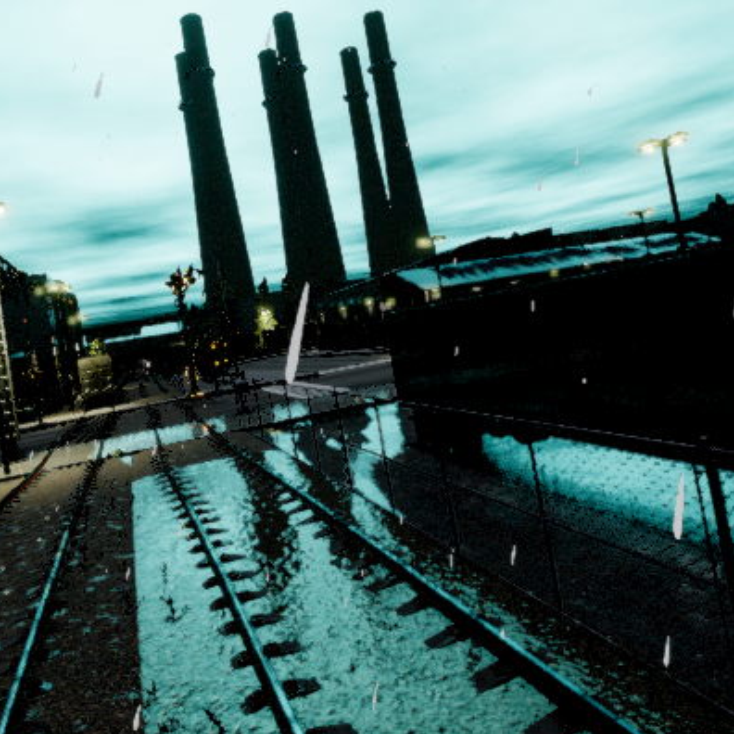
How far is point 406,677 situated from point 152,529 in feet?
24.4

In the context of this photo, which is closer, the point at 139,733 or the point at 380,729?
the point at 380,729

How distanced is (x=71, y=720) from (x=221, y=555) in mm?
3710

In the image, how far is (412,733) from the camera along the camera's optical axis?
5165mm

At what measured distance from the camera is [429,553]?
882 cm

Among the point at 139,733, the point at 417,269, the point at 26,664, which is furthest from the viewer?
the point at 417,269

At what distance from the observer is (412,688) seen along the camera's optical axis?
226 inches

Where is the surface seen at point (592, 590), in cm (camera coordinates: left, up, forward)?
(-273, -276, 816)

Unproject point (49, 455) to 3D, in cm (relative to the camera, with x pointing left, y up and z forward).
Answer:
(1312, -368, 2332)

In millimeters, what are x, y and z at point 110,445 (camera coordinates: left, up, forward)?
(10678, -3300, 23741)

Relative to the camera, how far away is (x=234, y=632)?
7.01 meters

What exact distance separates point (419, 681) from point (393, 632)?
2.96ft

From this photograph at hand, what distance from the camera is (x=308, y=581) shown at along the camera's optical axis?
824 centimetres

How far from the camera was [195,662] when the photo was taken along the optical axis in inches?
259

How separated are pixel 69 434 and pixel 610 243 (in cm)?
7358

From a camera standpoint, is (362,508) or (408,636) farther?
(362,508)

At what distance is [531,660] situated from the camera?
5566mm

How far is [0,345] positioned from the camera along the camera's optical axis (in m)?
22.6

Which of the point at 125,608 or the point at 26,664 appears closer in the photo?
the point at 26,664

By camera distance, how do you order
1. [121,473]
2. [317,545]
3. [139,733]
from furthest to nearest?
[121,473], [317,545], [139,733]

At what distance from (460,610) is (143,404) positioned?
39357mm

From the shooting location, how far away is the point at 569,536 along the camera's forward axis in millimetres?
9922

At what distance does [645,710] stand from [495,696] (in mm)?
1114
